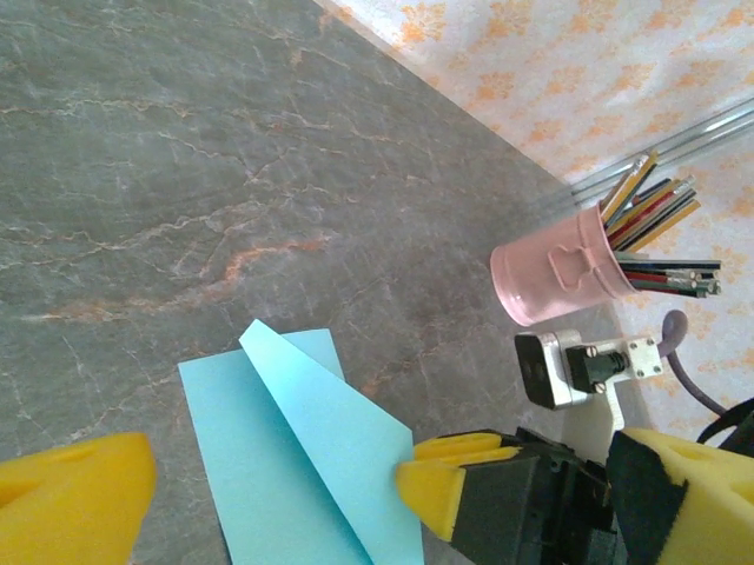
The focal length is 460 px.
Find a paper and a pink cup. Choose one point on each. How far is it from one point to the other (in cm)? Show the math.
Paper: pixel (280, 517), depth ≈ 22.6 cm
Pink cup: pixel (561, 270), depth ≈ 42.4 cm
Difference in the image plane ≈ 25.3 cm
Depth difference = 42.4 - 22.6 = 19.8 cm
Total distance = √(difference in the image plane² + depth difference²) = √(25.3² + 19.8²) = 32.1 cm
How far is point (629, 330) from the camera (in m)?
0.775
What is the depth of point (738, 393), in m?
0.642
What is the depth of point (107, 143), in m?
0.228
